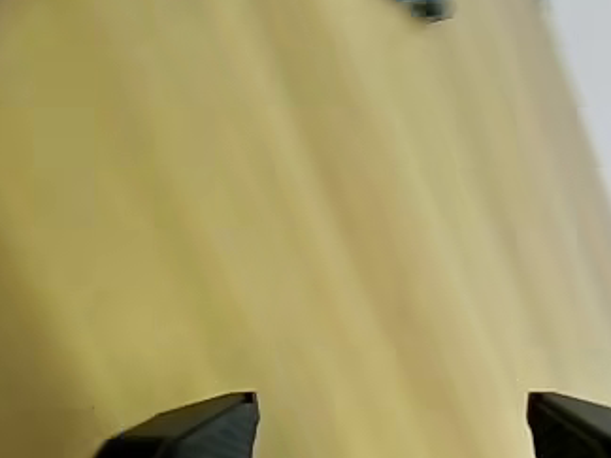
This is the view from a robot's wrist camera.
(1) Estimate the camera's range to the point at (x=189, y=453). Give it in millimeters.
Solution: 74mm
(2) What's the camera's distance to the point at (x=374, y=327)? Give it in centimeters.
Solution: 20.1cm
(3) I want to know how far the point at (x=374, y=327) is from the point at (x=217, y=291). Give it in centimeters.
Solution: 6.8cm
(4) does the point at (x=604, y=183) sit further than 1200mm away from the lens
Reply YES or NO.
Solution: NO
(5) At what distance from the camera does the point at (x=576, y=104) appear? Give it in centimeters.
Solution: 62.6cm
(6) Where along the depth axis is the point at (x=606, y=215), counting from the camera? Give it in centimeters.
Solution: 58.0cm
